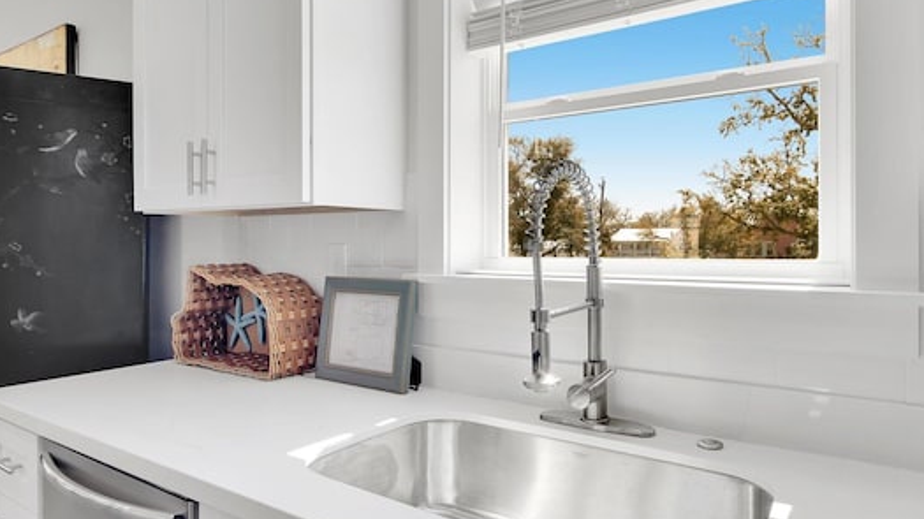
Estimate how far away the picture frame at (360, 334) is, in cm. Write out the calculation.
Edge pixels: (366, 277), (366, 388)
Real span ≈ 29.5 cm
Span in the image = 388 − 277 = 111 px
Focal length ≈ 610 px
Depth = focal length × real span / span in the image = 610 × 29.5 / 111 = 162.1 cm
